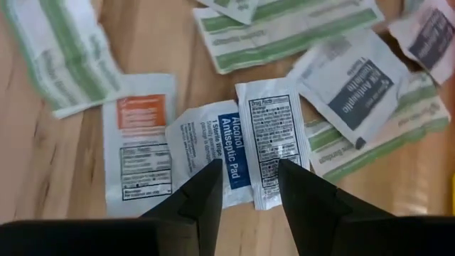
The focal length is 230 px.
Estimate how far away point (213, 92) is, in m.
0.11
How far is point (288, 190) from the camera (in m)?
0.09
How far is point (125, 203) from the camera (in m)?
0.10
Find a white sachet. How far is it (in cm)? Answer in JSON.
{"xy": [351, 74], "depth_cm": 12.3}
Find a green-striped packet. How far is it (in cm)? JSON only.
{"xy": [75, 73], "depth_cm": 10.0}
